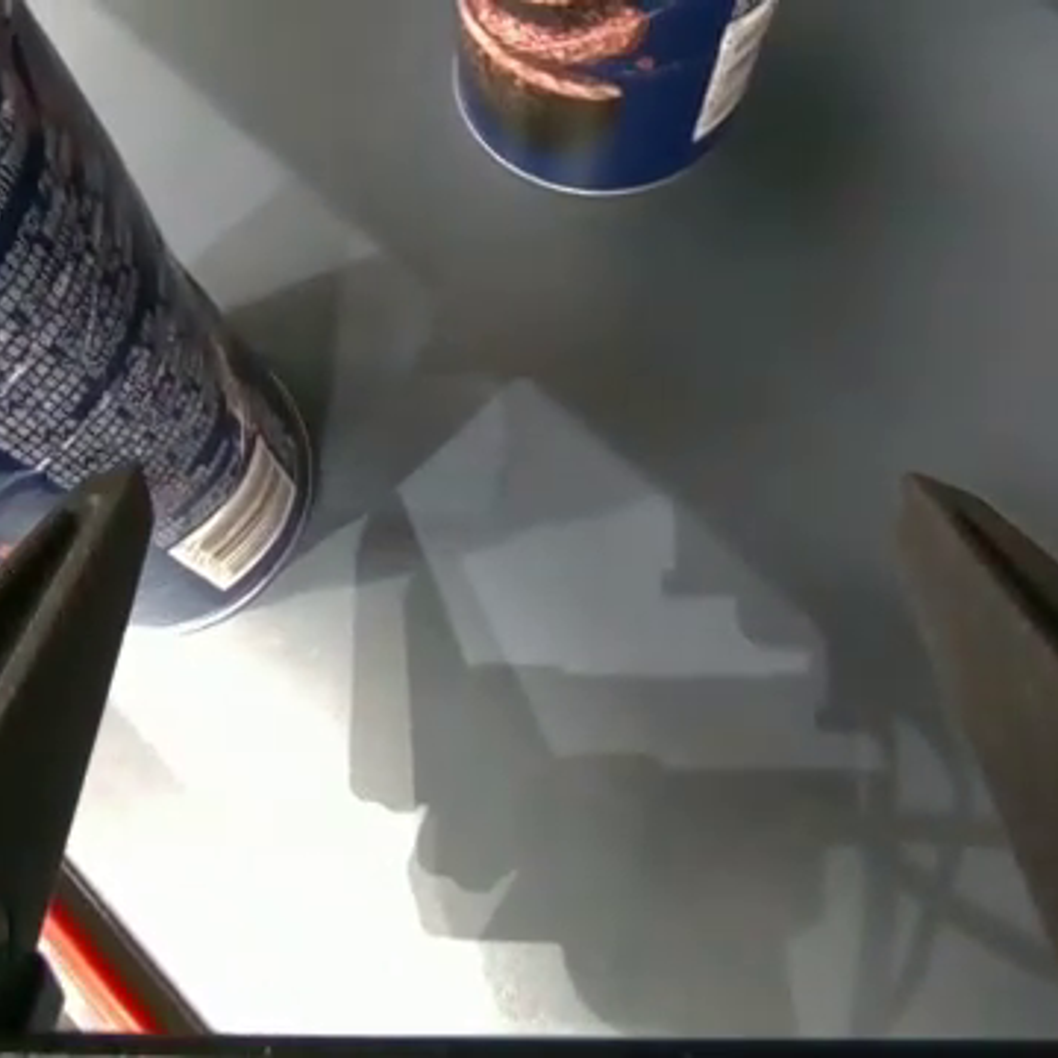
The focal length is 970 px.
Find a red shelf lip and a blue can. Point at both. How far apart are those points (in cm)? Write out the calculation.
Red shelf lip: pixel (124, 1015), depth ≈ 18.7 cm
Blue can: pixel (601, 83), depth ≈ 19.3 cm
Offset in the image plane ≈ 20.6 cm
Depth offset = 19.3 − 18.7 = 0.6 cm
Straight-line distance = √(offset in the image plane² + depth offset²) = √(20.6² + 0.6²) = 20.6 cm
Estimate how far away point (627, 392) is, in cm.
21.7
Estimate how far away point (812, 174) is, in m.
0.228
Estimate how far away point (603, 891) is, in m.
0.189
